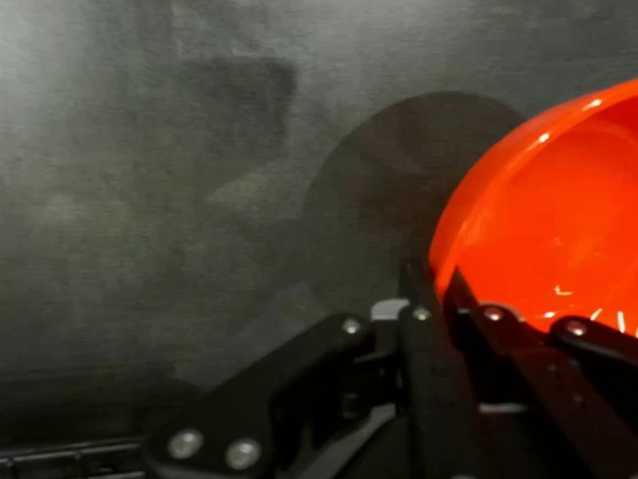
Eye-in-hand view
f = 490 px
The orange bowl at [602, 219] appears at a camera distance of 17.4 cm.
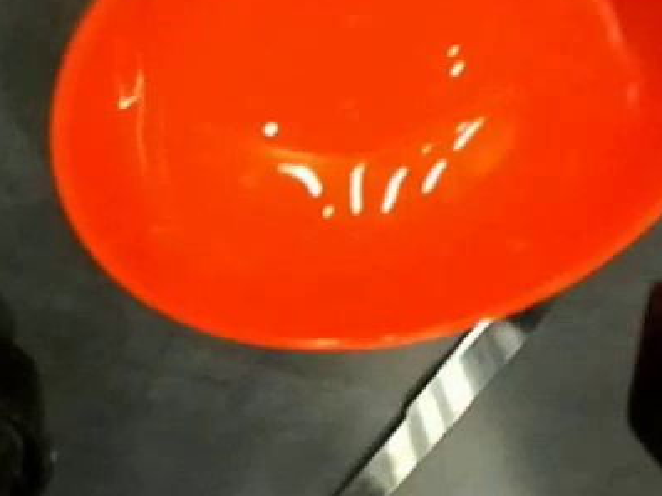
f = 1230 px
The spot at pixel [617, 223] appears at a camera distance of 30.9 cm.
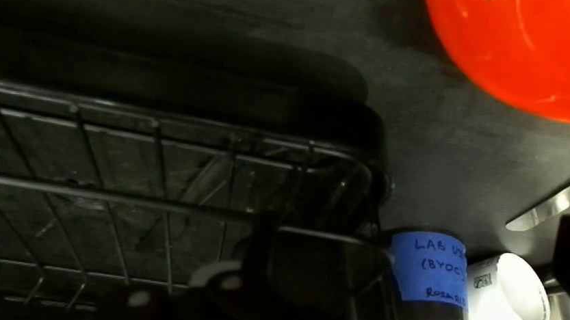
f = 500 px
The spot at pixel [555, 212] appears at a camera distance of 28.2 cm.
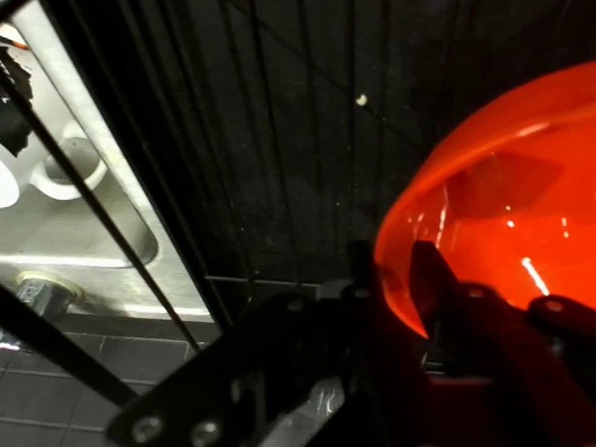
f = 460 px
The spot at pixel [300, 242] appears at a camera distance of 24.5 cm.
